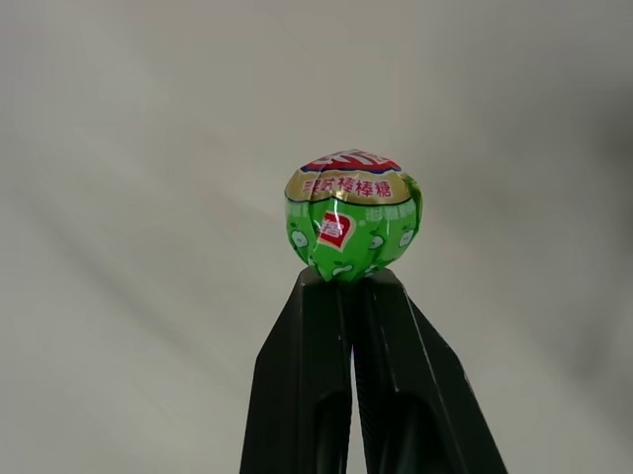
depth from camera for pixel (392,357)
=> Depth: 65mm.
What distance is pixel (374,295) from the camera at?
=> Depth: 78mm.
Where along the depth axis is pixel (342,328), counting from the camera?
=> Estimated at 71mm.
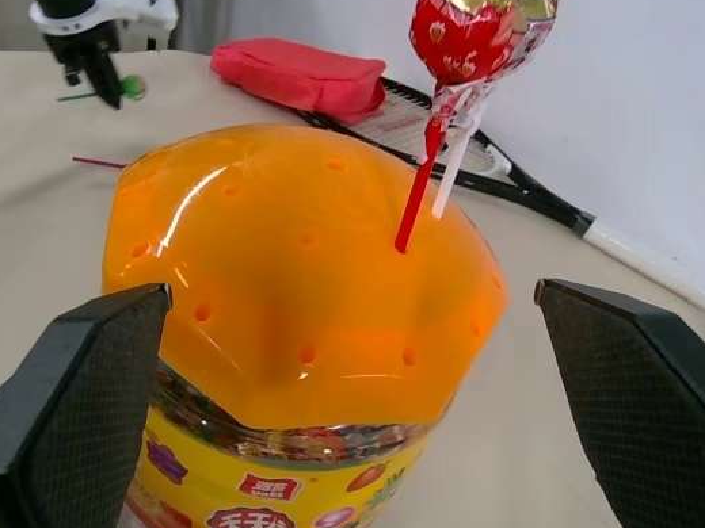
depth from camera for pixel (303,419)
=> Depth: 132mm.
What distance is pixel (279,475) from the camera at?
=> Depth: 155mm.
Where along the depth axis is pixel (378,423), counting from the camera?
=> Estimated at 145mm.
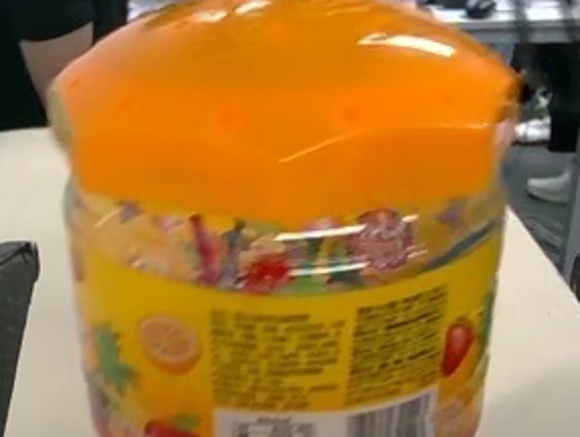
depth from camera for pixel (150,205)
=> Depth: 188mm.
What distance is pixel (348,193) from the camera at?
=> Depth: 180mm.
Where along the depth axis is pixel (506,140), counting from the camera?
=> Estimated at 201mm.
